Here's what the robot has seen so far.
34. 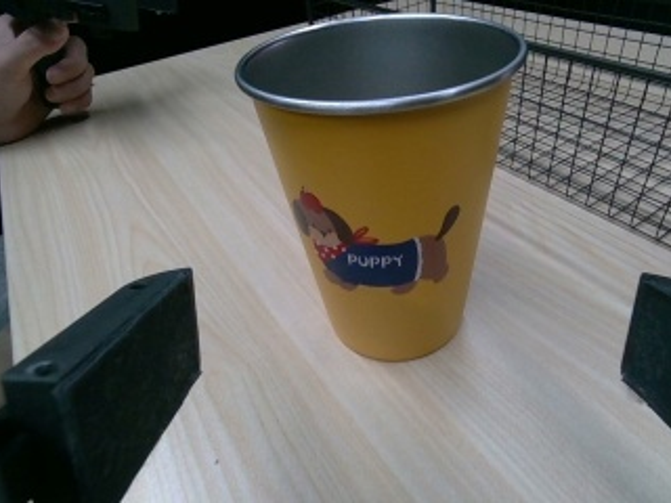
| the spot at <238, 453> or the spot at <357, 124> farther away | spot at <238, 453> |
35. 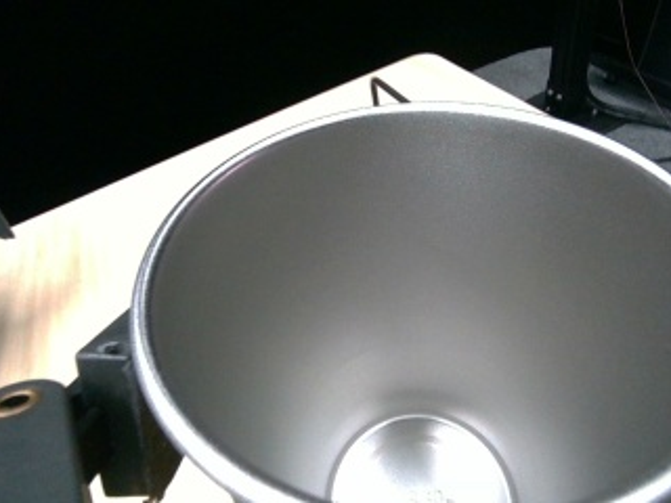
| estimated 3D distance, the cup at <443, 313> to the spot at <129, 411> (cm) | 7.0 |
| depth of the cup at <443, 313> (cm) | 10.7 |
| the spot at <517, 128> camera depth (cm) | 7.8 |
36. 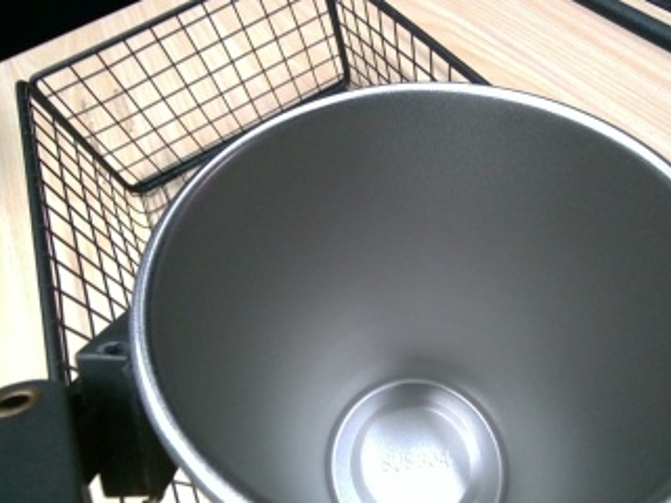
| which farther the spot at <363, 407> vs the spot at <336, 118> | spot at <363, 407> |
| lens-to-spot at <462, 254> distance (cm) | 10.0 |
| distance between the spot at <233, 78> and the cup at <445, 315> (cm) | 25.5 |
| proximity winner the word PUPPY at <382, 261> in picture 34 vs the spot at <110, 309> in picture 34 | spot at <110, 309> in picture 34 |
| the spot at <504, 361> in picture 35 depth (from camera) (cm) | 10.3 |
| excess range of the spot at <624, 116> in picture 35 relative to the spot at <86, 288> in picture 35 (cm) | 96.1 |
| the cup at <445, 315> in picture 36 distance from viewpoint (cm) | 11.1 |
